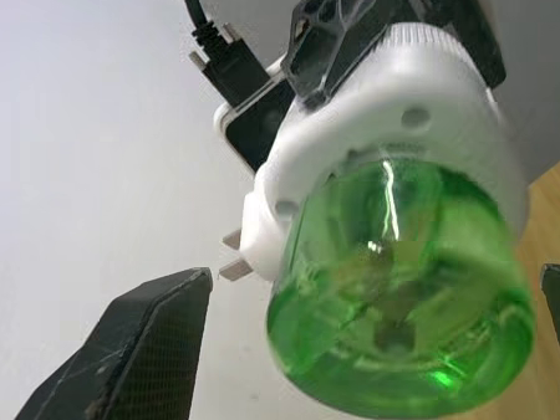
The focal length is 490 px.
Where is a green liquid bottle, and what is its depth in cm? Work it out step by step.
Pixel: (401, 312)
Endpoints: (374, 418), (444, 169)
Size in pixels = √((444 - 374)² + (418 - 169)²) = 259 px
Physical size ≈ 5.0 cm
Depth = focal length · physical size / size in pixels = 490 · 5.0 / 259 = 9.5 cm
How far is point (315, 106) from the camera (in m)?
0.104
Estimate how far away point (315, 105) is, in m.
0.104
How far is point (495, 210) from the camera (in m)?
0.099
